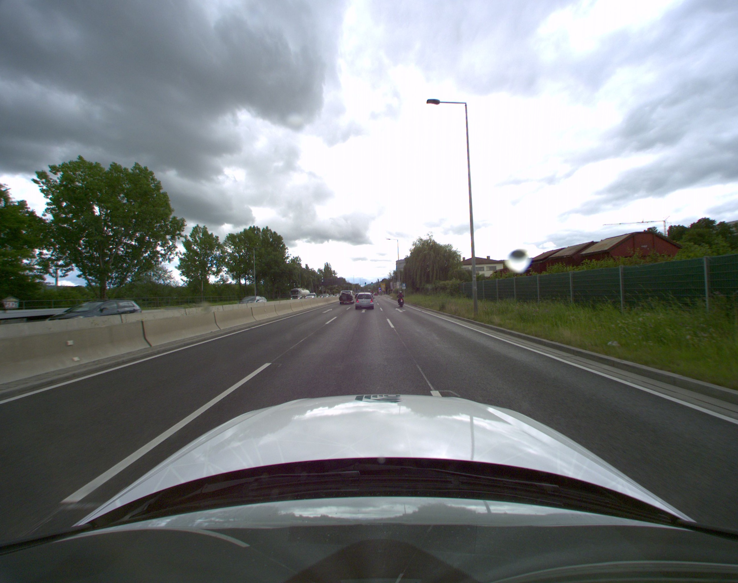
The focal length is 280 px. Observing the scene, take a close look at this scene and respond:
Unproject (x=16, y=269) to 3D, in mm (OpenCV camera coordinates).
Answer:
(-28504, -1620, 22040)

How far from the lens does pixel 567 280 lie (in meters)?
12.8

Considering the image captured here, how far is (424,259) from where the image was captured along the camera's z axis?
5075 centimetres

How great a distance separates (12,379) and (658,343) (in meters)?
12.2

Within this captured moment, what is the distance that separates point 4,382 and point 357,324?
1033 cm

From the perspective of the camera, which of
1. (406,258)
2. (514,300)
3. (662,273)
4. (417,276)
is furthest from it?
(406,258)

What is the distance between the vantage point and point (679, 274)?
8.10m

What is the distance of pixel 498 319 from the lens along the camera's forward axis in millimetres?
11503

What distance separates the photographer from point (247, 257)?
233ft

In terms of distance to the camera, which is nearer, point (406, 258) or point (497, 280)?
point (497, 280)

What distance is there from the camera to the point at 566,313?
9.91 meters

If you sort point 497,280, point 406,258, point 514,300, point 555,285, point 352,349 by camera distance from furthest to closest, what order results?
point 406,258, point 497,280, point 514,300, point 555,285, point 352,349

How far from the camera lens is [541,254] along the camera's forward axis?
20.7 m

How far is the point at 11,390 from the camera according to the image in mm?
4300

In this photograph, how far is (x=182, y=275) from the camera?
164 feet

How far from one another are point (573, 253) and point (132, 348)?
20734mm

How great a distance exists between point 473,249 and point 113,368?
14.1 m

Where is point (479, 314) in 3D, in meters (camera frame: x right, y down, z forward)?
(5.32, 1.23, 13.96)

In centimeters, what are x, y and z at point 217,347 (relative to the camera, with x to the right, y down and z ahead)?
(-455, 165, 801)

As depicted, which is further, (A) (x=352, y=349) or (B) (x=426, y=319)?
(B) (x=426, y=319)

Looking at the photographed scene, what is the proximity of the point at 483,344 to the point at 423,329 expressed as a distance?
144 inches

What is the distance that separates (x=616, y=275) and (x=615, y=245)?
5674 mm

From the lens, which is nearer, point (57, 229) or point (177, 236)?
point (57, 229)
